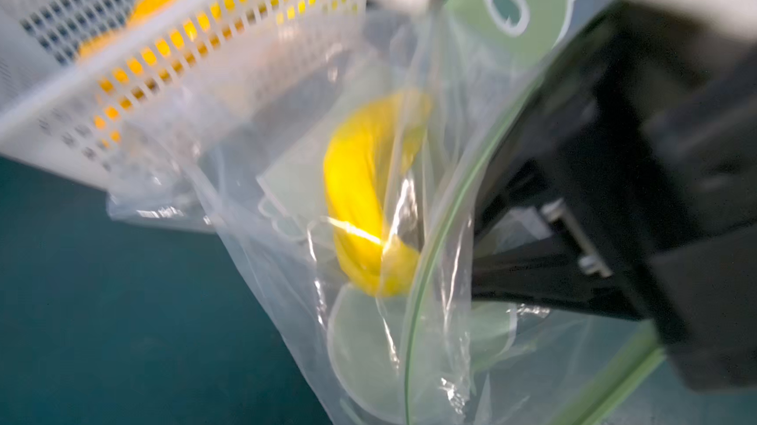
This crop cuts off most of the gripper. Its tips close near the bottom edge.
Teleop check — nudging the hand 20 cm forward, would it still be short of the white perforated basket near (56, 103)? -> no
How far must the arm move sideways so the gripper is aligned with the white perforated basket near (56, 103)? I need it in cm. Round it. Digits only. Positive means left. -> 20
